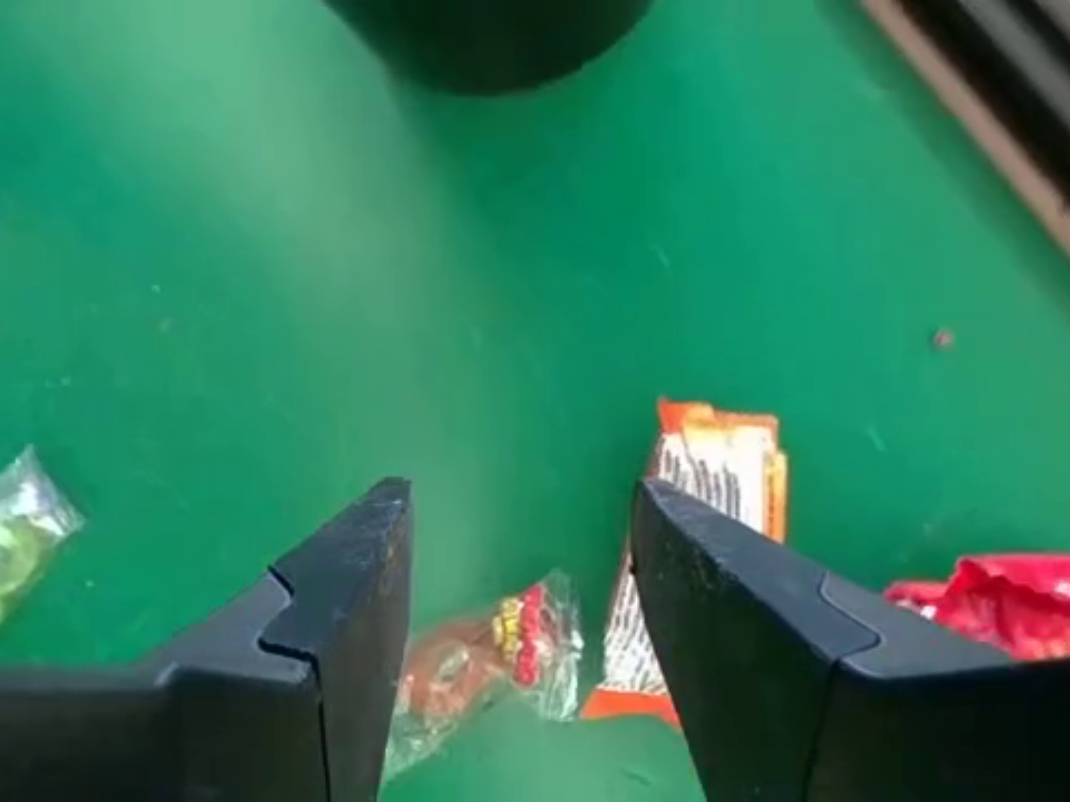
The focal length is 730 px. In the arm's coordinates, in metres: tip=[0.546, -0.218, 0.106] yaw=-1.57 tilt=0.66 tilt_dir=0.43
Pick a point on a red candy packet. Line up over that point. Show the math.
Red candy packet: pixel (1046, 604)
Where the gripper would land: (616, 543)
Error right in the image ≈ 0.095 m
Error up in the image ≈ -0.015 m
Image right, in the arm's axes = (cos(yaw), sin(yaw)) = (cos(-1.57), sin(-1.57)) = (0.001, -1.000)
Image up, in the arm's axes = (-sin(yaw), cos(yaw)) = (1.000, 0.001)
Move = error right * image right + error up * image up = 0.095 * (0.001, -1.000) + (-0.015) * (1.000, 0.001) = (-0.015, -0.095) m
Target = tip + move = (0.546, -0.218) + (-0.015, -0.095) = (0.531, -0.313) m
Distance to move = sqrt((-0.015)^2 + (-0.095)^2) = 0.096 m
Lined up to begin with (within 0.02 m)? 0.096 >= 0.02, so no
